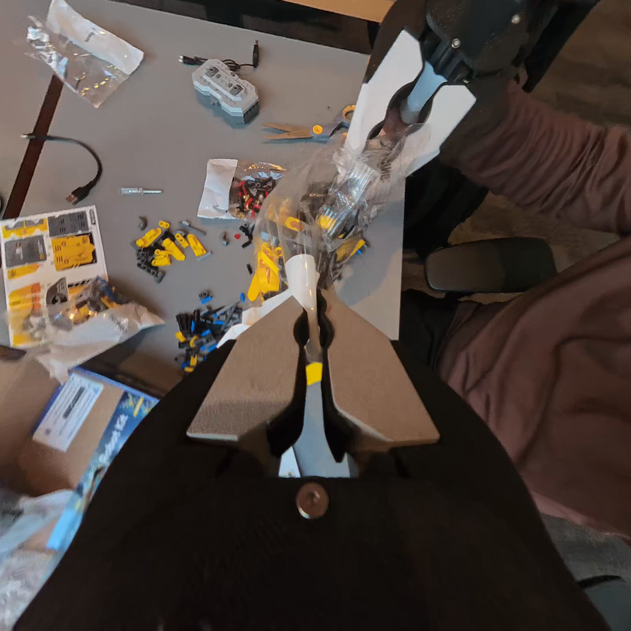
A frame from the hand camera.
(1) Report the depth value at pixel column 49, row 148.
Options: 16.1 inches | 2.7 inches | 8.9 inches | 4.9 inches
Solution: 16.1 inches
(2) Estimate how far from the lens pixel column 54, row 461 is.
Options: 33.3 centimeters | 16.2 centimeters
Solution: 33.3 centimeters
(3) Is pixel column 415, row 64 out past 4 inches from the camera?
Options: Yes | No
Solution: Yes
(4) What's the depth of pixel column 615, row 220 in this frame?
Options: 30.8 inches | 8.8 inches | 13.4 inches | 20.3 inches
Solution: 13.4 inches
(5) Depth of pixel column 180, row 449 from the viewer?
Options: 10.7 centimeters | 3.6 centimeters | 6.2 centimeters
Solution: 6.2 centimeters
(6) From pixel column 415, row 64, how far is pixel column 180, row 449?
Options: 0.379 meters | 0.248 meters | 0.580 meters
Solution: 0.248 meters
